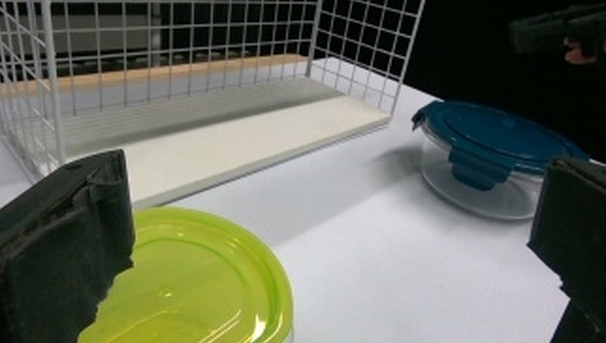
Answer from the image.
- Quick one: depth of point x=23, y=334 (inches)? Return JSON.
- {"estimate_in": 2.2}
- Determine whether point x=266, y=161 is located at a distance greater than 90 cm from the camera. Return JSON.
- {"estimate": false}
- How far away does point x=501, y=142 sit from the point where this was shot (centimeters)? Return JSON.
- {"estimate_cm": 36.6}
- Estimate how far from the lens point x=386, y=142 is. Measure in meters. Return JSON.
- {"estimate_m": 0.492}
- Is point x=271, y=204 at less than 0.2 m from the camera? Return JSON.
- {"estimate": false}
